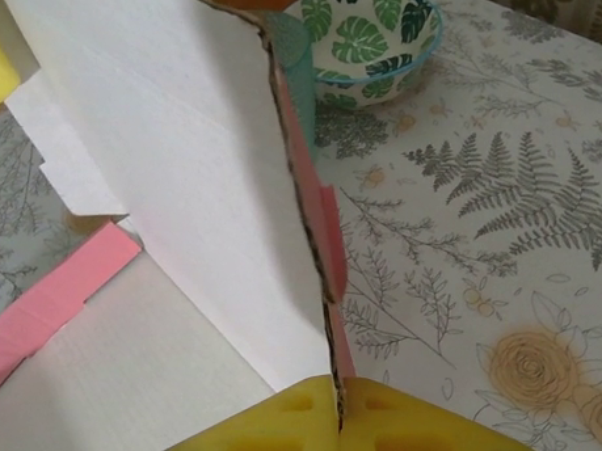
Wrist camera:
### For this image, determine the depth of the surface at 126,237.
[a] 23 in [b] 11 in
[b] 11 in

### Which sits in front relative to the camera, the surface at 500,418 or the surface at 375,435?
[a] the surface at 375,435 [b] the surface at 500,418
[a] the surface at 375,435

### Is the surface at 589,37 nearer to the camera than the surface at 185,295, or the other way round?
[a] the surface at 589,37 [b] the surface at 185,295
[b] the surface at 185,295

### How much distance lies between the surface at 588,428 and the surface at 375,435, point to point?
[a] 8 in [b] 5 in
[a] 8 in

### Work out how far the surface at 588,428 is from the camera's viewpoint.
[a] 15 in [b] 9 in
[b] 9 in

